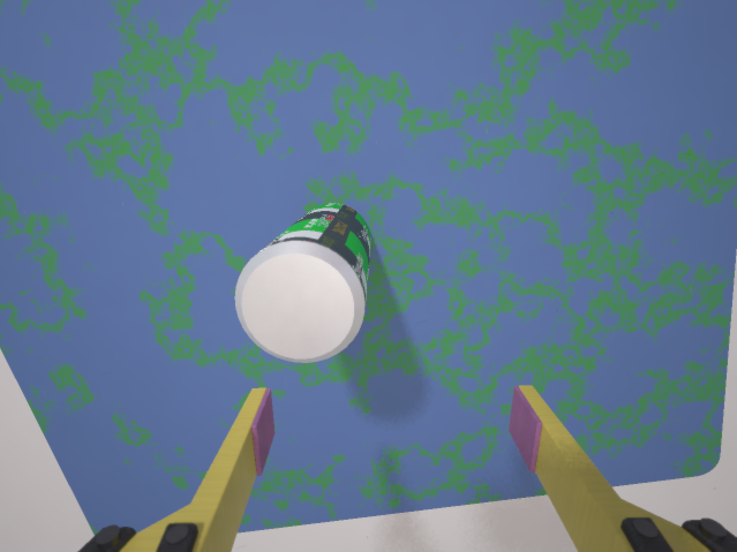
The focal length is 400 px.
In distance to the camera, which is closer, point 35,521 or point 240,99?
point 240,99

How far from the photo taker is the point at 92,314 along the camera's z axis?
1.009 ft

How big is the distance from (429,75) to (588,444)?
1.031ft

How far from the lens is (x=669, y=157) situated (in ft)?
0.864

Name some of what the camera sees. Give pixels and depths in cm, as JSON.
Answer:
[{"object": "can", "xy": [308, 286], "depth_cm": 15.4}]

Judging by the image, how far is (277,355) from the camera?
16.5 centimetres

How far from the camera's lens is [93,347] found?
0.316 m

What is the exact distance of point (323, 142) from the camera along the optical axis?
0.266 meters

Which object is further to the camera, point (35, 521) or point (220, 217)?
point (35, 521)

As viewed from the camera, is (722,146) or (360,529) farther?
(360,529)

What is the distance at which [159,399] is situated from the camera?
329 millimetres

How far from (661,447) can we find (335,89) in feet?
1.249

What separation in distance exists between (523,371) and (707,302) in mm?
141

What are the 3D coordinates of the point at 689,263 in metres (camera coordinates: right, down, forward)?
(0.229, -0.009, 0.284)

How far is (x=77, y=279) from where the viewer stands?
30.0cm

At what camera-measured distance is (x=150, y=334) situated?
0.312m

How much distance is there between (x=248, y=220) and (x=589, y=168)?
0.237m

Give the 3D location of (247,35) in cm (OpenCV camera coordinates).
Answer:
(-7.6, -15.1, 24.8)
